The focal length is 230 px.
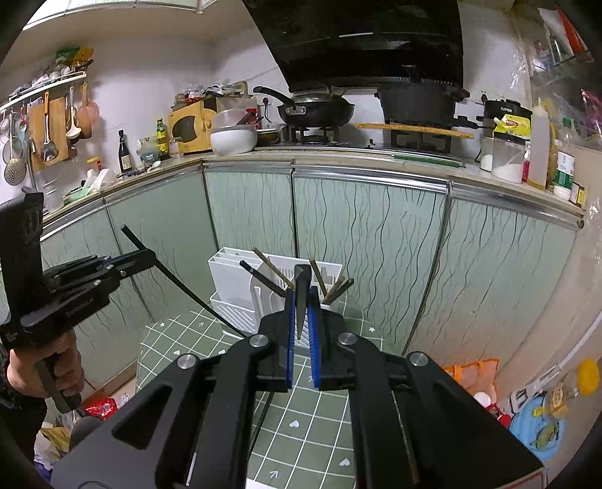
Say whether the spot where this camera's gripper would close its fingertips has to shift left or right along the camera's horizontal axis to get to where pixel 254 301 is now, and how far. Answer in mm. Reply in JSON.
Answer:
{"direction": "left", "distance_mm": 78}

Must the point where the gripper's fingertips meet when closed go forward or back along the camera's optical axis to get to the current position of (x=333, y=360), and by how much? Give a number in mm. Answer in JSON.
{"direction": "back", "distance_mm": 55}

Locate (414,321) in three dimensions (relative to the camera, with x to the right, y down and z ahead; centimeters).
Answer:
(37.5, 26.4, 65.1)

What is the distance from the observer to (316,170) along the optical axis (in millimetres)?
633

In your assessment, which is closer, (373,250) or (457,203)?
(457,203)

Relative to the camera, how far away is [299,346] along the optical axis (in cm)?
40.3

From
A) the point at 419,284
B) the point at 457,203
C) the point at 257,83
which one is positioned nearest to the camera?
the point at 457,203

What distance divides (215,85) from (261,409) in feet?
4.391

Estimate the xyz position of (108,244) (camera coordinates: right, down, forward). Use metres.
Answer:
(-0.658, 0.013, 0.602)

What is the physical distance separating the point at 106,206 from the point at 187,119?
73.5 centimetres

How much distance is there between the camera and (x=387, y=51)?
66.7 cm

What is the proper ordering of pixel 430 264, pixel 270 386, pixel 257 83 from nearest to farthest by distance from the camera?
pixel 270 386
pixel 430 264
pixel 257 83

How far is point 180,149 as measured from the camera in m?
1.111

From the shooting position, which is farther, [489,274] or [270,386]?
[489,274]

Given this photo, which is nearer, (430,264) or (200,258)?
(430,264)

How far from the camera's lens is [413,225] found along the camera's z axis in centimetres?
54.4

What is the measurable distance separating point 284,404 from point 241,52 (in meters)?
1.779

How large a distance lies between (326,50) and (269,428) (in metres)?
1.279

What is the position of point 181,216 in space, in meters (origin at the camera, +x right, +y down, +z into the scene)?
(-0.483, -0.099, 0.861)

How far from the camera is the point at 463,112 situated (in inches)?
28.36

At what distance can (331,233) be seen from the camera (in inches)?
27.36

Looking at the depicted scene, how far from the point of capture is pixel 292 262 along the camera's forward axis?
0.416 m

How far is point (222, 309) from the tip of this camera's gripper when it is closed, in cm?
34.9

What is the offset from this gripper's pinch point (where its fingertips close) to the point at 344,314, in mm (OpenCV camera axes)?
(108, 139, 392)

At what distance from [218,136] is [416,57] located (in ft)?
2.870

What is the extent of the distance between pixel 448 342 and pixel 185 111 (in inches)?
63.24

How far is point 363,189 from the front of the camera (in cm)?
58.2
